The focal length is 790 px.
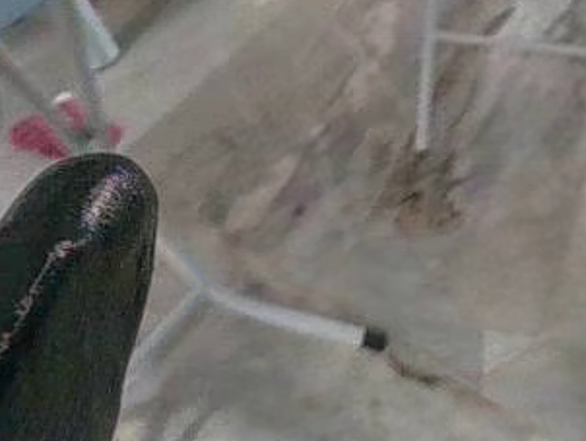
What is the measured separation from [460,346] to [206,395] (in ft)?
1.12

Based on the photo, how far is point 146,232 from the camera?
10.1 centimetres

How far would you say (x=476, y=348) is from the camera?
1.00m

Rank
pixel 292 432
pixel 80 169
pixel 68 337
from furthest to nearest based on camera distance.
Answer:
pixel 292 432 > pixel 80 169 > pixel 68 337

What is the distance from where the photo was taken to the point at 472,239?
112.5cm

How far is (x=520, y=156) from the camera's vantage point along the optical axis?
3.959 ft

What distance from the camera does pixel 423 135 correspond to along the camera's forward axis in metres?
1.27

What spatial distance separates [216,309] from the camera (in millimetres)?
1180

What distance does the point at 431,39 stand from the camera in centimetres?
120.0

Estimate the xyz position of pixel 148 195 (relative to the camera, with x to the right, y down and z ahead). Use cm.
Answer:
(-1.8, -0.3, 10.0)

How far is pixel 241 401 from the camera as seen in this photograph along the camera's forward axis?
1060 millimetres

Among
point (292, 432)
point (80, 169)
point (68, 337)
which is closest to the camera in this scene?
point (68, 337)

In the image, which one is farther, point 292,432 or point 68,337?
point 292,432

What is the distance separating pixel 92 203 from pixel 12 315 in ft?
0.07

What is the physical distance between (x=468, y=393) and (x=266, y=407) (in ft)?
0.85

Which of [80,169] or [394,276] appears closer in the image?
[80,169]

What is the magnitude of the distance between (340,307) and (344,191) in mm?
227

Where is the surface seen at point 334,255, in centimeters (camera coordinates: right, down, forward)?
(6.4, 5.2, 118.3)

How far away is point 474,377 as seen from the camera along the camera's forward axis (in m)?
0.98

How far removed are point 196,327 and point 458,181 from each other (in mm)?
449

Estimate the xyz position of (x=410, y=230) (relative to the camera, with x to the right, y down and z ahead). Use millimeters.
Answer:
(176, 15, 1171)

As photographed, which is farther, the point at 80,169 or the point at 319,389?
the point at 319,389

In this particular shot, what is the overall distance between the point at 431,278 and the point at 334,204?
22.5cm
